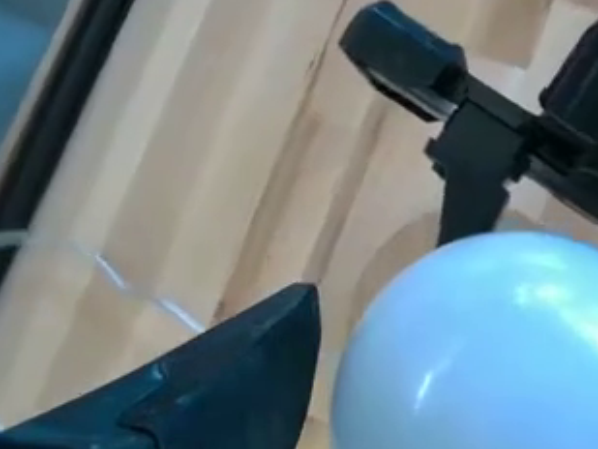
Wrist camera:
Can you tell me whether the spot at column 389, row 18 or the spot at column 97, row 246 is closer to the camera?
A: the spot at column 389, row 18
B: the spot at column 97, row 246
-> A
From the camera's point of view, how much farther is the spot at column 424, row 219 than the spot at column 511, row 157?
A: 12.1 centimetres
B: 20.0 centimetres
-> B
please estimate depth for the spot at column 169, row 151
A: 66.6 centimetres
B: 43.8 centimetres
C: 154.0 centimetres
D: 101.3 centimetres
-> B
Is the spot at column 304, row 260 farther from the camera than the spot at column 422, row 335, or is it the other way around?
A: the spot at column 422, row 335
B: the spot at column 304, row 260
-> B
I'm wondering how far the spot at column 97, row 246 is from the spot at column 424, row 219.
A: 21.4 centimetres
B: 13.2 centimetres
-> A
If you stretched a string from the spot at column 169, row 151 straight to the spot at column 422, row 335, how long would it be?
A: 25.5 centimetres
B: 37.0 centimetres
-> B
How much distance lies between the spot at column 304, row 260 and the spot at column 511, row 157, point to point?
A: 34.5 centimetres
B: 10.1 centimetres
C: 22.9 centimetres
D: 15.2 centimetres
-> C
